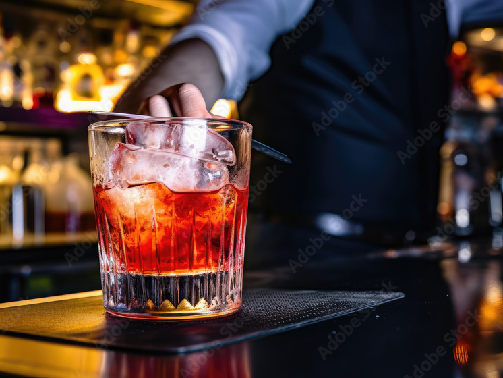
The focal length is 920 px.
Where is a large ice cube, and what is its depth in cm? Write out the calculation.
Position in the image: (162, 170)
Edge pixels: (107, 163), (228, 178)
Size in the image = √((228 − 107)² + (178 − 163)²) = 122 px
Real size ≈ 6.5 cm
Depth = focal length × real size ÷ size in the image = 920 × 6.5 ÷ 122 = 49.0 cm
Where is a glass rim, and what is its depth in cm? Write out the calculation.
Position in the image: (166, 119)
Edge pixels: (87, 127), (251, 125)
Size in the image = √((251 − 87)² + (127 − 125)²) = 164 px
Real size ≈ 8.8 cm
Depth = focal length × real size ÷ size in the image = 920 × 8.8 ÷ 164 = 49.4 cm
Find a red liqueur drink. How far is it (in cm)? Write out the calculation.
Position in the image: (170, 216)
Edge pixels: (170, 119), (172, 318)
Size in the image = √((172 − 170)² + (318 − 119)²) = 199 px
Real size ≈ 10.7 cm
Depth = focal length × real size ÷ size in the image = 920 × 10.7 ÷ 199 = 49.5 cm
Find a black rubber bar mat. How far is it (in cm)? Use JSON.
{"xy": [170, 333], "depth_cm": 43.3}
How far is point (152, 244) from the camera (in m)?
0.489
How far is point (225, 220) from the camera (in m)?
0.501
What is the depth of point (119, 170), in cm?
49.2
